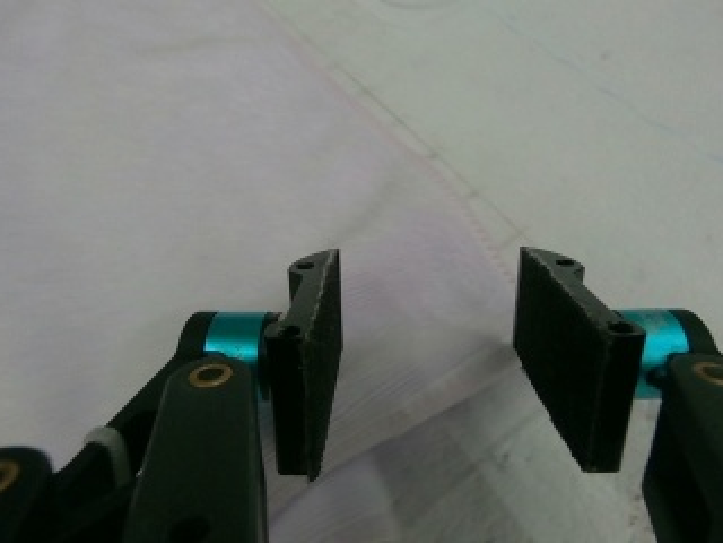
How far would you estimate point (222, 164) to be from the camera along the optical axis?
0.166 metres

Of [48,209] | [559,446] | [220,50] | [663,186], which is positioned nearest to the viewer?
[559,446]

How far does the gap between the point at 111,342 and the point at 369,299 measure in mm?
74

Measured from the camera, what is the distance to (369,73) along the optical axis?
174 mm

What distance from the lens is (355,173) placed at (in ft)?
0.510

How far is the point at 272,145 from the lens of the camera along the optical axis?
0.544 feet

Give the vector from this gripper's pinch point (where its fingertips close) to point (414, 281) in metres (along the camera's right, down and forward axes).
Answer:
(0.002, -0.004, 0.024)

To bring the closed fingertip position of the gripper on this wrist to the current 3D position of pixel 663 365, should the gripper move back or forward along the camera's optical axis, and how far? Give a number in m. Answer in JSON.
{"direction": "back", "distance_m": 0.040}

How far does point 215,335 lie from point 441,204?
0.282 feet

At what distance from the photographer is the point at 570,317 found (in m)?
0.077

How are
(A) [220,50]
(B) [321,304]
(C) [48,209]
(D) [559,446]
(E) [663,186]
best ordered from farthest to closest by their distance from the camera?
(A) [220,50] > (C) [48,209] > (E) [663,186] > (D) [559,446] > (B) [321,304]

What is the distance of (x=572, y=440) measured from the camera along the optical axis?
0.250 ft

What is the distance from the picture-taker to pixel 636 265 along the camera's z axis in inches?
5.07

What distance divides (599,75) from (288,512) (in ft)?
0.525

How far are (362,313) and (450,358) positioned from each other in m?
0.027

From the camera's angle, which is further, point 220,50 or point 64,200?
point 220,50

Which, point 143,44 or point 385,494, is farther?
point 143,44

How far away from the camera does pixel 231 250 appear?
15.0 cm

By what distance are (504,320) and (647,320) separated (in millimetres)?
52

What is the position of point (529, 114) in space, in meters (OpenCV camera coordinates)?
(0.054, -0.051, 0.156)

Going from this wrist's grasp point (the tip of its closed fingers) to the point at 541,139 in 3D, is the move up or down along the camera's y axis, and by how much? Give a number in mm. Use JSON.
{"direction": "up", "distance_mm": 48}

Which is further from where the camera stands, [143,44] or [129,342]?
[143,44]

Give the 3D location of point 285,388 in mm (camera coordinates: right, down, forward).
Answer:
(-11, 17, 72)

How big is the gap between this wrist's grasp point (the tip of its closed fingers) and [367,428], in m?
0.035

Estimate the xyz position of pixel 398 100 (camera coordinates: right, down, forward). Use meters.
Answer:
(0.013, -0.058, 0.166)

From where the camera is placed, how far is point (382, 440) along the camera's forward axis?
4.66 inches

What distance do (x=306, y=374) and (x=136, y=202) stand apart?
119mm
